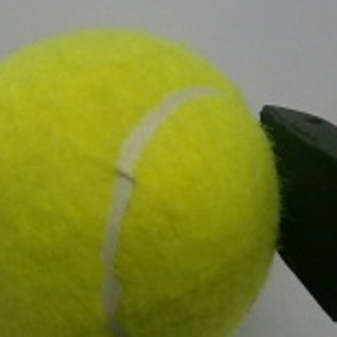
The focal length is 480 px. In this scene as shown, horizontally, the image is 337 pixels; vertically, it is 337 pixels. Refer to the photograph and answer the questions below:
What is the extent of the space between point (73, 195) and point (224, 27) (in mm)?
119

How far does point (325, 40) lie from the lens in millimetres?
173

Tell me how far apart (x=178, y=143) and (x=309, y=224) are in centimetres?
4.6

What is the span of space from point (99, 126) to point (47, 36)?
9.3 cm

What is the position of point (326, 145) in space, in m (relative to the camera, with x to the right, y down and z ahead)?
(0.028, -0.004, 0.096)

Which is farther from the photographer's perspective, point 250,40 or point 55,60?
point 250,40

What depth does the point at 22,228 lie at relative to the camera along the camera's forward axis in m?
0.06

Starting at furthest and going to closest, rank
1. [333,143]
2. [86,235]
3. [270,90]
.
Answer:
[270,90] > [333,143] > [86,235]

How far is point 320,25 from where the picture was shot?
17.5cm

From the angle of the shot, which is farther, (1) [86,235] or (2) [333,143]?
(2) [333,143]

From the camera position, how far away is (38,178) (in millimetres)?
59

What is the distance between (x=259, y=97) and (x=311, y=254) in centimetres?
7.0

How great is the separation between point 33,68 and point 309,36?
128 millimetres

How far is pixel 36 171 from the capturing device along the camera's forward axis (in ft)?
0.19

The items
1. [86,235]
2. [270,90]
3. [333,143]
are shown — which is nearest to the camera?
[86,235]

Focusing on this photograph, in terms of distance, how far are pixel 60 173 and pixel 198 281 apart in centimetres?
2.3

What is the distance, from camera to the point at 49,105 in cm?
6.2

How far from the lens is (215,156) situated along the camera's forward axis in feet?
0.22

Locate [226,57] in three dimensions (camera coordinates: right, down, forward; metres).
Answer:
(0.017, -0.035, 0.159)

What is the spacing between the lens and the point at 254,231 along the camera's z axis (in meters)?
0.07

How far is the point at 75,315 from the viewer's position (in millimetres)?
62

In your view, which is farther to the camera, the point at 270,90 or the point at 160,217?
the point at 270,90

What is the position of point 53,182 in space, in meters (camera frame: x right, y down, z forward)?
(-0.015, 0.002, 0.059)
